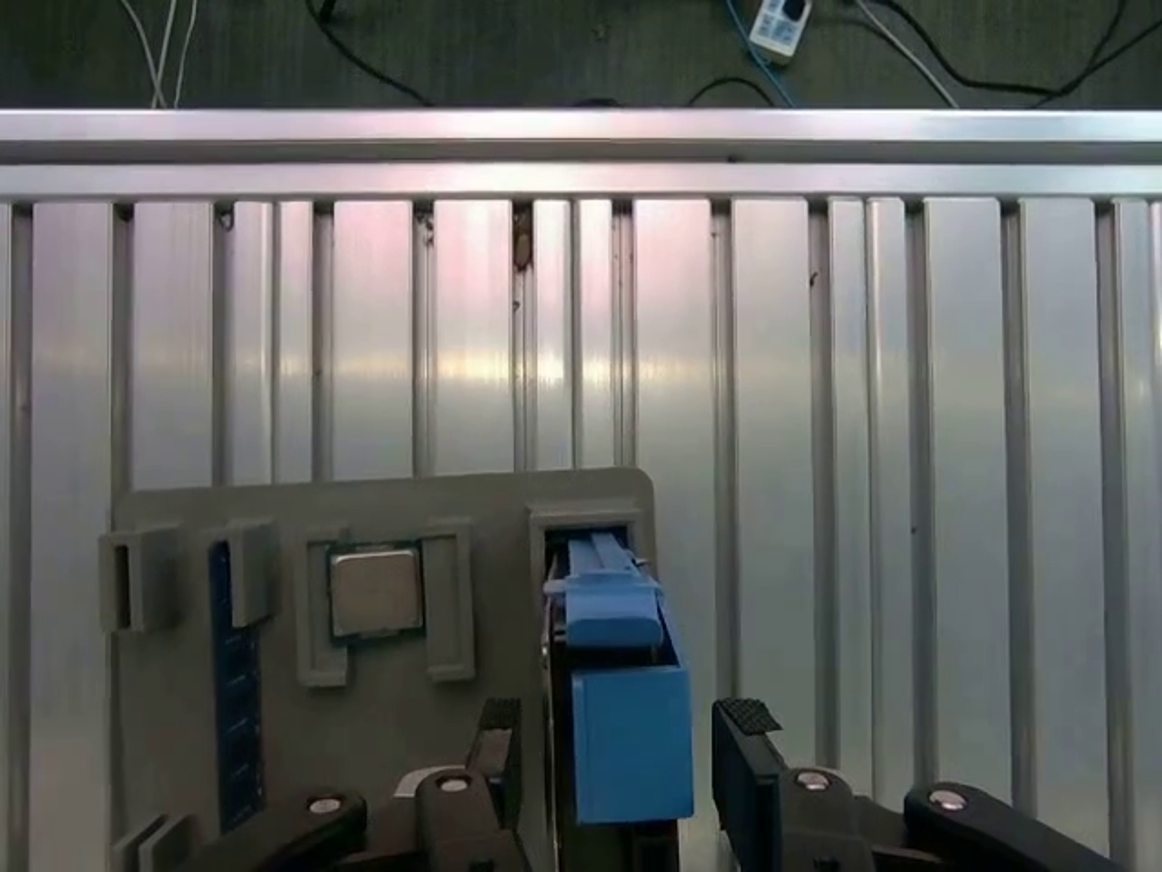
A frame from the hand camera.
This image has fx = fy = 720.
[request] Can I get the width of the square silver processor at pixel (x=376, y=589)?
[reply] 3.2 centimeters.
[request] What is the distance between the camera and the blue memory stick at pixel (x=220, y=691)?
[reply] 24.9 centimeters.
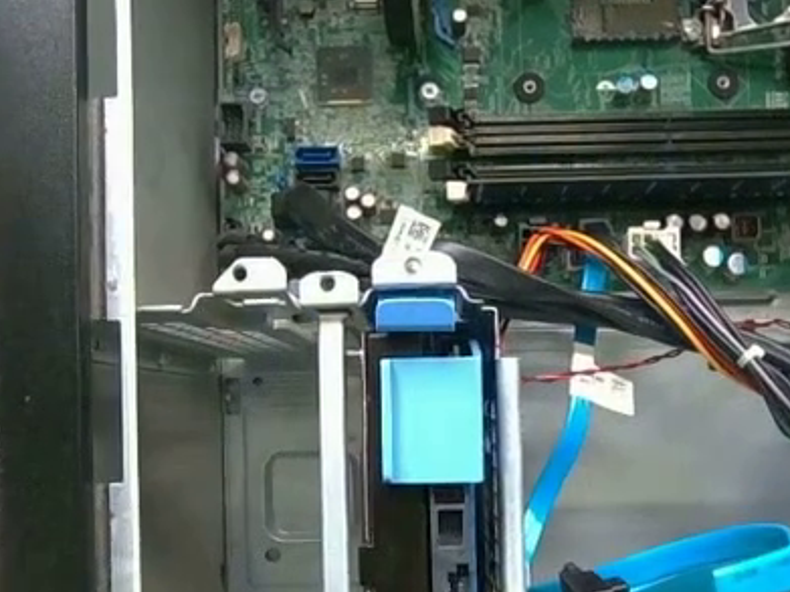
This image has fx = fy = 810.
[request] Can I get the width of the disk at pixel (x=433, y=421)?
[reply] 2.1 centimeters.
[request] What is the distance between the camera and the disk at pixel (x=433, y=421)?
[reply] 16.6 centimeters.
